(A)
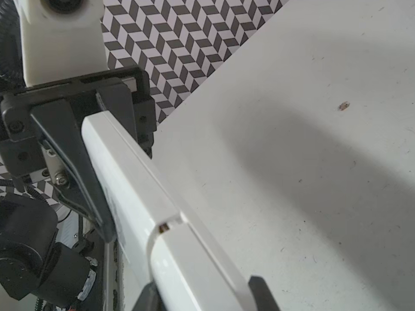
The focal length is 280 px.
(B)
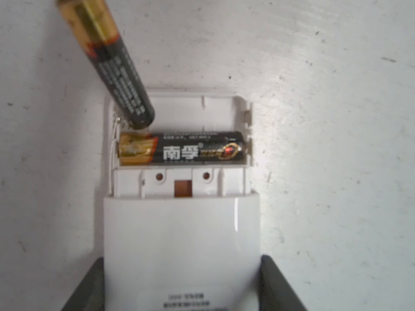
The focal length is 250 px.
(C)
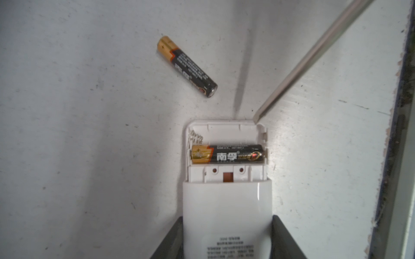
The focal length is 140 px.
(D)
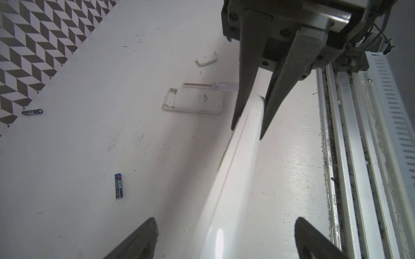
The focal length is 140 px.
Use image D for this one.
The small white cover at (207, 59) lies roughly 15.3 in from the fingertips.
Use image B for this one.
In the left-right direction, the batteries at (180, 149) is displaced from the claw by 0.1 in right.
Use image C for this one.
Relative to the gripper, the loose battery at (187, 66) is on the left.
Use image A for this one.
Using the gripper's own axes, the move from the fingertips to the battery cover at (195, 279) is 0.0 in right, 0.9 in up and 0.4 in back.
